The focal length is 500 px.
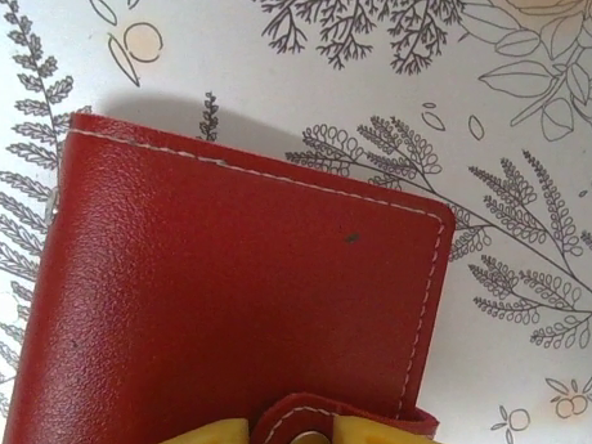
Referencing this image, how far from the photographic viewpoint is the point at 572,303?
0.398ft

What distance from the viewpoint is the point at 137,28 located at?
9.7 cm

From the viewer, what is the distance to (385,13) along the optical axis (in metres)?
0.107

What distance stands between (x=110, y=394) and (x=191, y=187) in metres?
0.036

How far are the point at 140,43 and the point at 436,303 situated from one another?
0.244 feet

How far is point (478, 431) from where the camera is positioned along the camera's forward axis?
0.389 ft

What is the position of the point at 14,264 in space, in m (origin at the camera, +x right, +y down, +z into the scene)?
(-0.054, 0.008, 0.095)

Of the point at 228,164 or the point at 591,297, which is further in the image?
the point at 591,297

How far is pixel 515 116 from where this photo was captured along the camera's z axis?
11.5 centimetres

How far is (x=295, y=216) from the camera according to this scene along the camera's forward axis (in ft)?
0.281

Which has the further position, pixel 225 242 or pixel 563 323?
pixel 563 323

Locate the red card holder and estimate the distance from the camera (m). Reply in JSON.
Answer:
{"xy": [232, 276], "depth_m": 0.084}

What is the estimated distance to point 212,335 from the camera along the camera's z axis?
83 millimetres

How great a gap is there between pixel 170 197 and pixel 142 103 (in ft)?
0.090

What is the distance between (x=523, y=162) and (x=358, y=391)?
0.066 meters

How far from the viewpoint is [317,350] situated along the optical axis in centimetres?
8.7

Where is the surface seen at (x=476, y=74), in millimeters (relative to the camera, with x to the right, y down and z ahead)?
(39, -32, 112)

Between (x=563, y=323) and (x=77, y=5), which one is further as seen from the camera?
(x=563, y=323)
